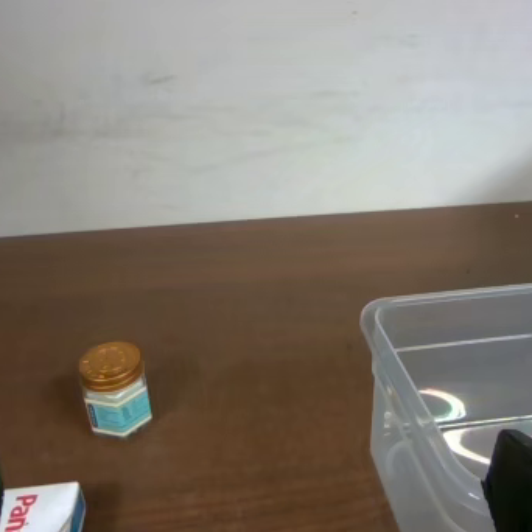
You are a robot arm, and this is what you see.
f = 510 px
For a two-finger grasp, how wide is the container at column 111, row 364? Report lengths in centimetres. 3.7
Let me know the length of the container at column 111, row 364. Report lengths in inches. 2.4
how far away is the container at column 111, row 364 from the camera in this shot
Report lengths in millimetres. 309
